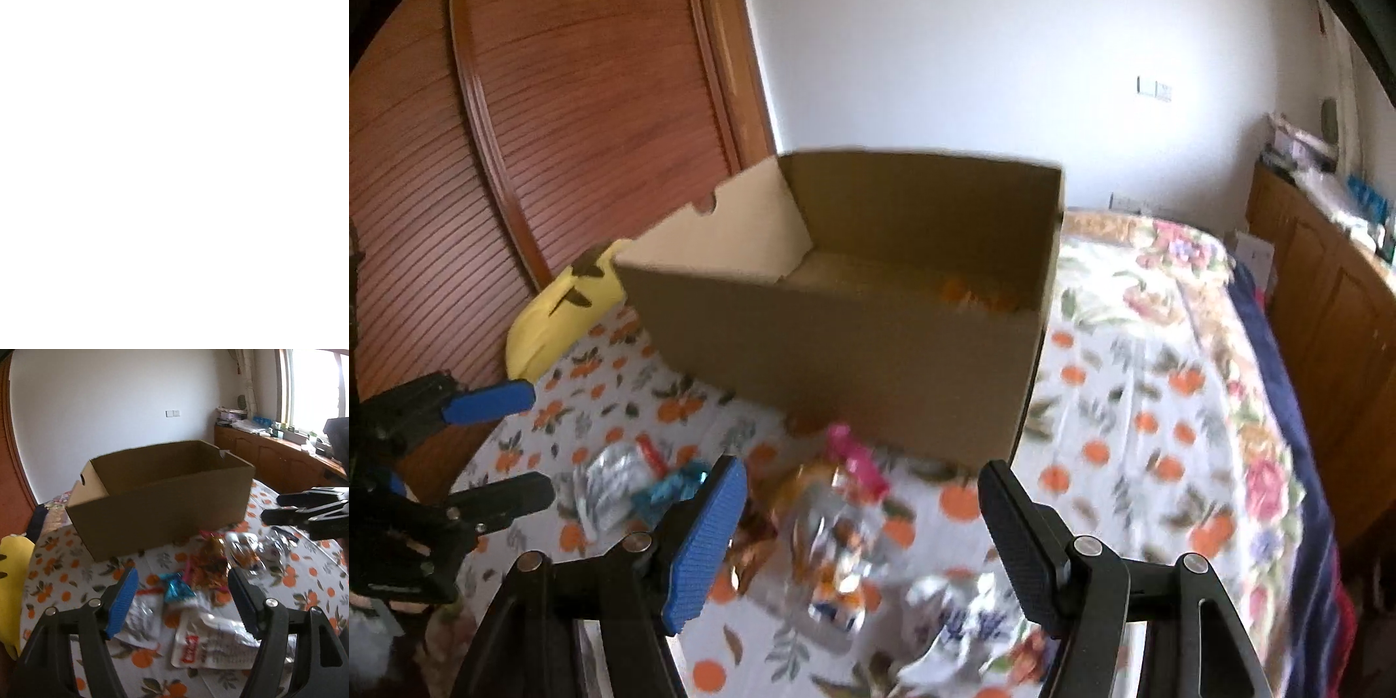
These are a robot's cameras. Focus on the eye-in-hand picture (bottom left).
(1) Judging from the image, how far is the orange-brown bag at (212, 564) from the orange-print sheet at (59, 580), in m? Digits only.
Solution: 0.273
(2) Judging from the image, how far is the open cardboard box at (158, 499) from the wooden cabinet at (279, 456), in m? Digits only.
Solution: 1.496
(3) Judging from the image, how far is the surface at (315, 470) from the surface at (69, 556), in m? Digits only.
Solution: 1.522
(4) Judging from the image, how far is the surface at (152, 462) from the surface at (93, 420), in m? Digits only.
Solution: 1.643
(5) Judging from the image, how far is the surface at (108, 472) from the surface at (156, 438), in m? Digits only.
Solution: 1.695
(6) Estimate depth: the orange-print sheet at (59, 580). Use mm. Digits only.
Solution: 237
